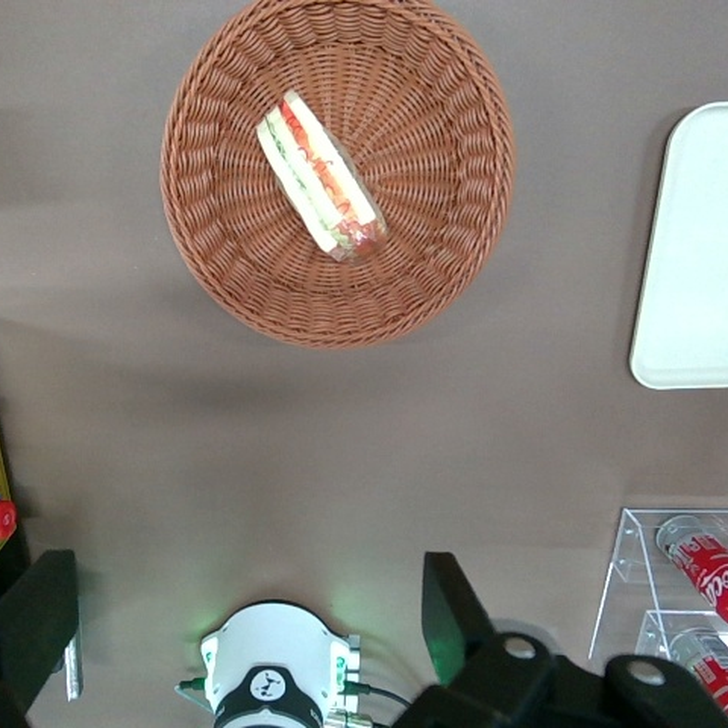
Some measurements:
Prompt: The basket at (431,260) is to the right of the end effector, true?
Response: Yes.

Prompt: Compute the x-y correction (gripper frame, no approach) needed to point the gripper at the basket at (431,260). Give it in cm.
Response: Right 13.8 centimeters, up 9.1 centimeters.

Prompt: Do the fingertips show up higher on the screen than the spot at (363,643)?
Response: Yes.

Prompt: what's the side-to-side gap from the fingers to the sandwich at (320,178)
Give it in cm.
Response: Right 3.1 centimeters.

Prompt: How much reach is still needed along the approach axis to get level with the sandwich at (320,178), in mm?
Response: 315 millimeters.

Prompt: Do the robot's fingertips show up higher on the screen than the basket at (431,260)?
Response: No.

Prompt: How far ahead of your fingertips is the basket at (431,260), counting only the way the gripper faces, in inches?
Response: 15.9 inches.

